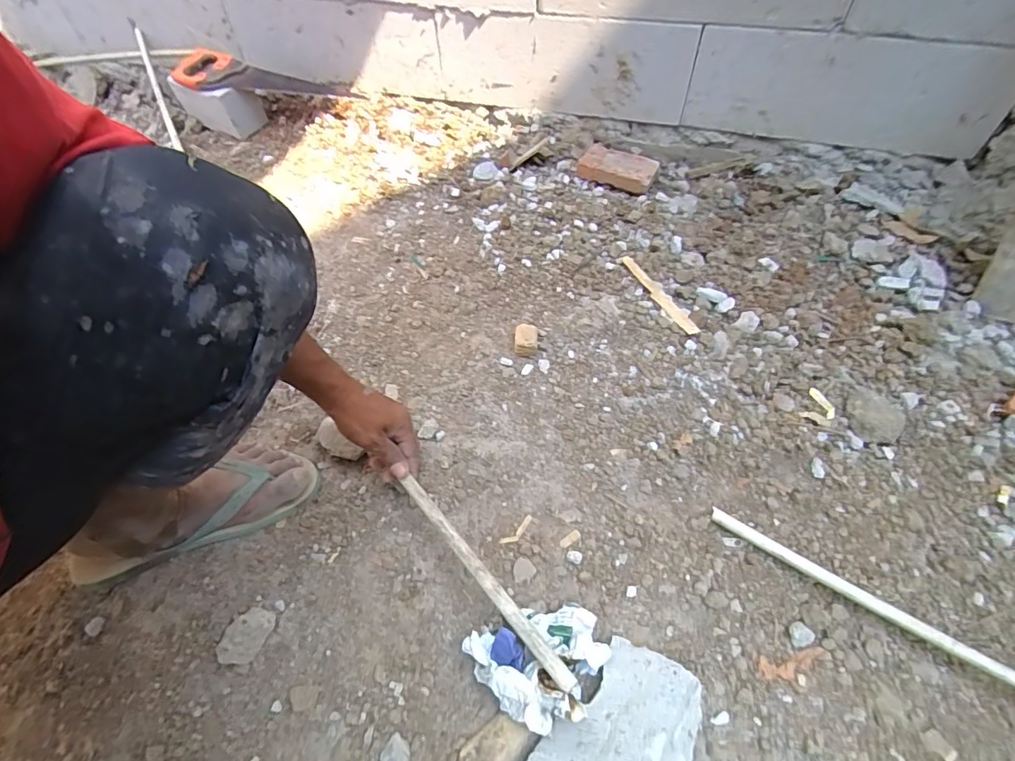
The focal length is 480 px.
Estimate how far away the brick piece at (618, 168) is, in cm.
104.0
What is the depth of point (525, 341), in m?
0.745
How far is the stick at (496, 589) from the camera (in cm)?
49.8
